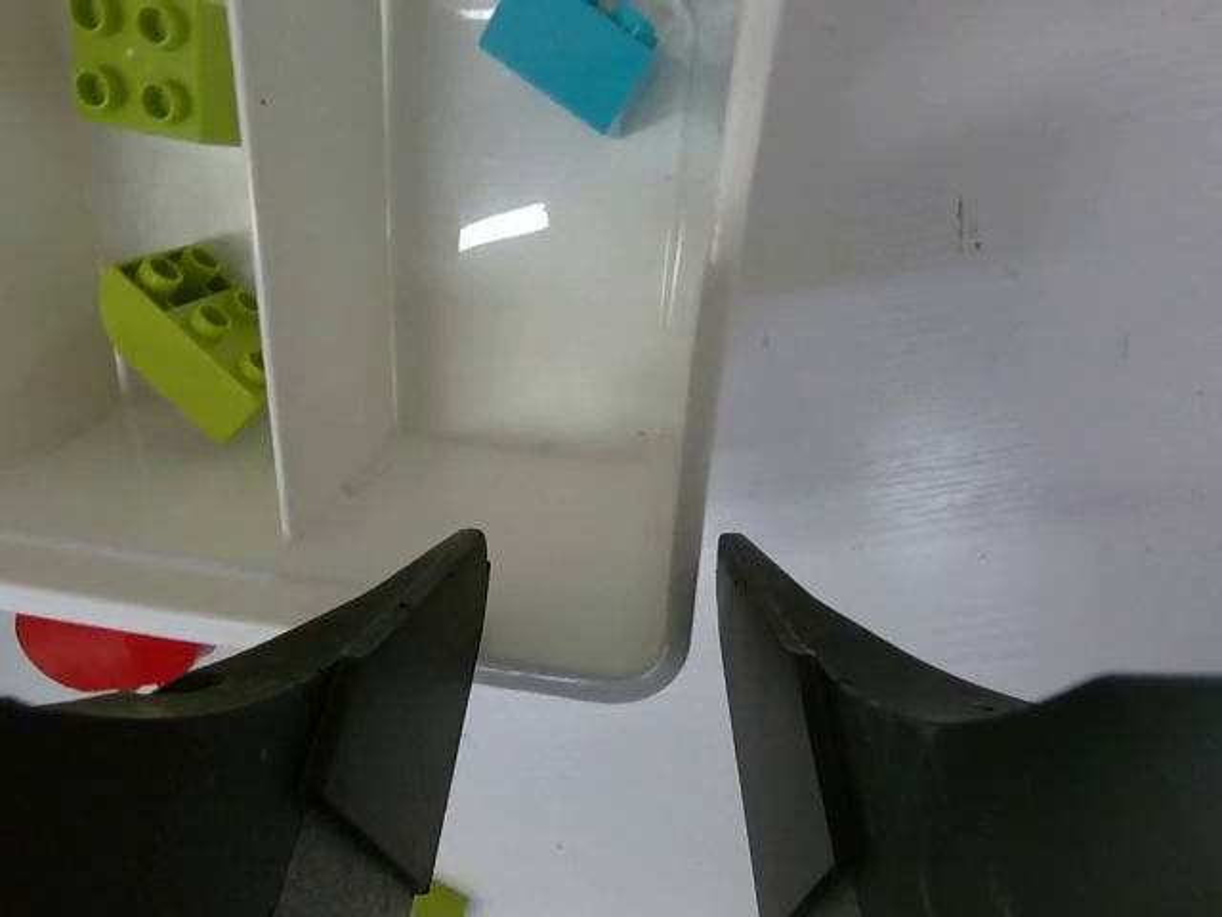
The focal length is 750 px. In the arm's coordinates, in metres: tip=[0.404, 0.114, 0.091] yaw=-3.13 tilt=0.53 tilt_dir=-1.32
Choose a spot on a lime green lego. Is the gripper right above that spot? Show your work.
Lime green lego: pixel (180, 323)
Where the gripper would land: (644, 432)
Error right in the picture ≈ -0.116 m
Error up in the picture ≈ 0.035 m
Picture right, in the arm's axes = (cos(yaw), sin(yaw)) = (cos(-3.13), sin(-3.13)) = (-1.000, -0.012)
Picture up, in the arm's axes = (-sin(yaw), cos(yaw)) = (0.012, -1.000)
Move = error right × picture right + error up × picture up = -0.116 × (-1.000, -0.012) + 0.035 × (0.012, -1.000) = (0.116, -0.034) m
Target = tip + move = (0.404, 0.114) + (0.116, -0.034) = (0.520, 0.080) m
Length of the move = √(0.116² + (-0.034)²) = 0.121 m
Lined up (within 0.02 m)? 0.121 ≥ 0.02, so no
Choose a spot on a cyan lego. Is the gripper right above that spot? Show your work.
Cyan lego: pixel (587, 52)
Where the gripper would land: (644, 432)
Error right in the picture ≈ -0.009 m
Error up in the picture ≈ 0.095 m
Picture right, in the arm's axes = (cos(yaw), sin(yaw)) = (cos(-3.13), sin(-3.13)) = (-1.000, -0.012)
Picture up, in the arm's axes = (-sin(yaw), cos(yaw)) = (0.012, -1.000)
Move = error right × picture right + error up × picture up = -0.009 × (-1.000, -0.012) + 0.095 × (0.012, -1.000) = (0.010, -0.095) m
Target = tip + move = (0.404, 0.114) + (0.010, -0.095) = (0.414, 0.019) m
Length of the move = √(0.010² + (-0.095)²) = 0.096 m
Lined up (within 0.02 m)? 0.096 ≥ 0.02, so no
